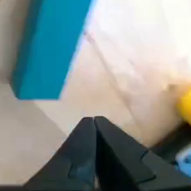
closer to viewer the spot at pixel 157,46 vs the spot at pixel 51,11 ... spot at pixel 51,11
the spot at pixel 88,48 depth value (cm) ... 15.3
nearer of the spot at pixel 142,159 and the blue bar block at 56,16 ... spot at pixel 142,159
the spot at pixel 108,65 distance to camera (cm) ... 16.8
